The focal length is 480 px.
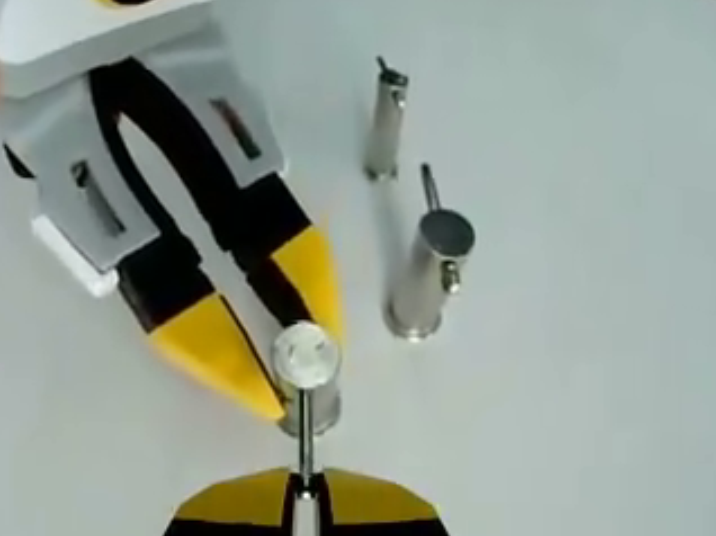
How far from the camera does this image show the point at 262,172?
15.4cm

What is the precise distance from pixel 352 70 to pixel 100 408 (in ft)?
0.83

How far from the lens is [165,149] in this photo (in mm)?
160

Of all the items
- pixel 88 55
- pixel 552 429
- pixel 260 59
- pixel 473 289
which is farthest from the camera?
pixel 260 59

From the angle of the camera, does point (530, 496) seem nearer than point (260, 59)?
Yes

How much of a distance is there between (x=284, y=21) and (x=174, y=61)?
8.82 inches

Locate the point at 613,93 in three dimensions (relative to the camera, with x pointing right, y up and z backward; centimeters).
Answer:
(20.8, 13.4, -32.4)

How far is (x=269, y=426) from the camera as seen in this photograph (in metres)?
0.18

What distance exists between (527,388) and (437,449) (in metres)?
0.05

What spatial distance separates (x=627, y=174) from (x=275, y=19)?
0.915ft

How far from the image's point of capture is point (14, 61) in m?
0.09

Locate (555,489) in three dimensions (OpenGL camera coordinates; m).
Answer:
(0.087, -0.093, -0.177)

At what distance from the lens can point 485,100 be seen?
0.973ft

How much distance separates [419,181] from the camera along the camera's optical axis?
0.25 meters

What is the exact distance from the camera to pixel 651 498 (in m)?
0.17

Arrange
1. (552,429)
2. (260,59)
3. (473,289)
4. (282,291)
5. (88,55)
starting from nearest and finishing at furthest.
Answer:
(88,55)
(282,291)
(552,429)
(473,289)
(260,59)

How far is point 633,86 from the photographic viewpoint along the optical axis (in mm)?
334

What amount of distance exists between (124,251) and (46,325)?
11.4cm

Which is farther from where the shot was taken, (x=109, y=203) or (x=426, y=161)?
(x=426, y=161)

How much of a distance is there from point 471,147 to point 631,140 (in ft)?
0.44

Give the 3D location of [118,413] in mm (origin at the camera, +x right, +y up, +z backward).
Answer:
(-99, -62, -177)

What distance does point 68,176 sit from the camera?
11.7 cm

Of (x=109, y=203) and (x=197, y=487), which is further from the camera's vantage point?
(x=197, y=487)
